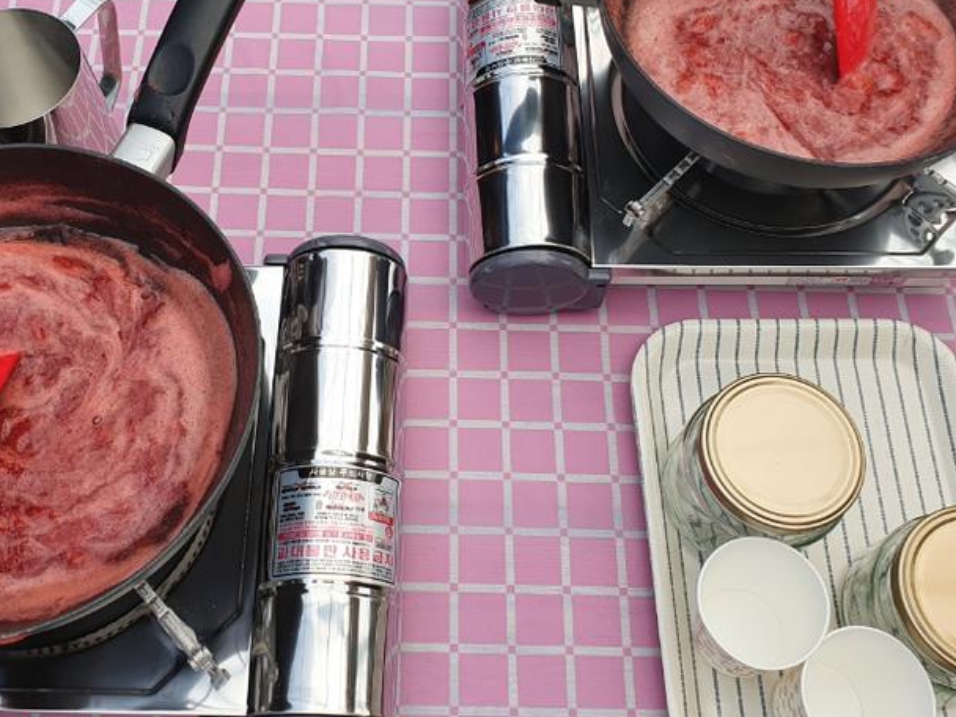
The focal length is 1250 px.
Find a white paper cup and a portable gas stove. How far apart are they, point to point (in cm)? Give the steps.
White paper cup: pixel (758, 607), depth ≈ 62.9 cm
Portable gas stove: pixel (658, 191), depth ≈ 70.9 cm
Gap across the image ≈ 22.2 cm
Depth gap = 70.9 - 62.9 = 8.0 cm
Total distance = sqrt(gap across the image^2 + depth gap^2) = sqrt(22.2^2 + 8.0^2) = 23.6 cm
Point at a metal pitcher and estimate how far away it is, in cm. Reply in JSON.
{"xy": [30, 79], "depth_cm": 74.0}
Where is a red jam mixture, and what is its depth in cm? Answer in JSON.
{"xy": [44, 433], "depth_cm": 61.7}
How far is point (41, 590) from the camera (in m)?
0.585
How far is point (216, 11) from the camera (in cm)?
66.0
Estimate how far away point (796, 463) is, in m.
0.626
